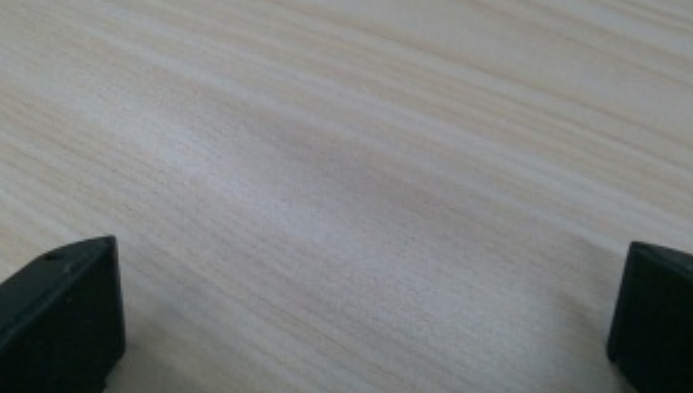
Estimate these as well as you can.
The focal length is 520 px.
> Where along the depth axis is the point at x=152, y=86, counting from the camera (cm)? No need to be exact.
13cm.
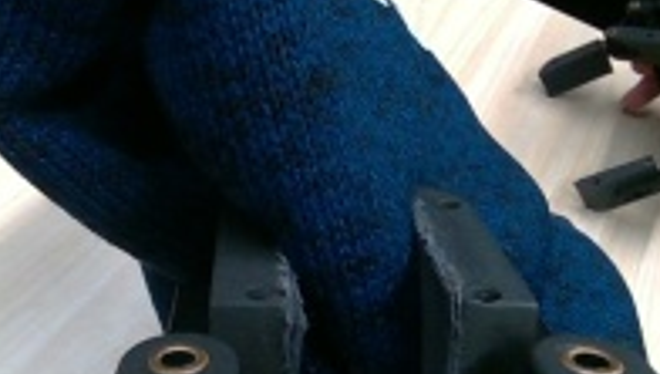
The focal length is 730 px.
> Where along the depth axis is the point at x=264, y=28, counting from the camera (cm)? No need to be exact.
9cm.
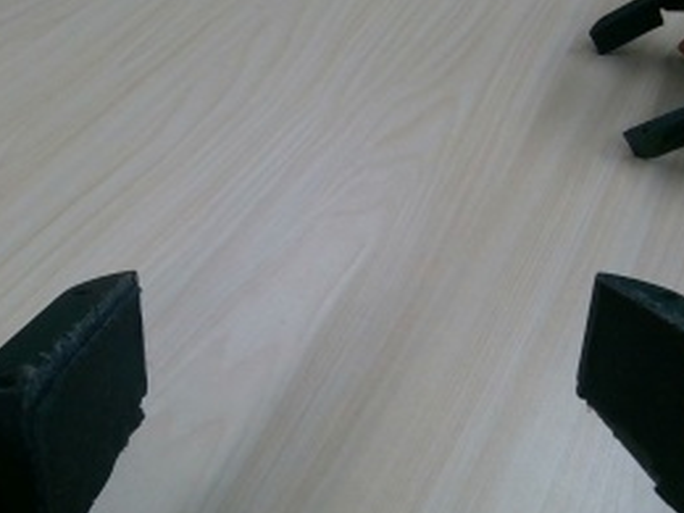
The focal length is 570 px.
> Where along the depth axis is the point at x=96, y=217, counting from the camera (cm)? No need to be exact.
29cm.
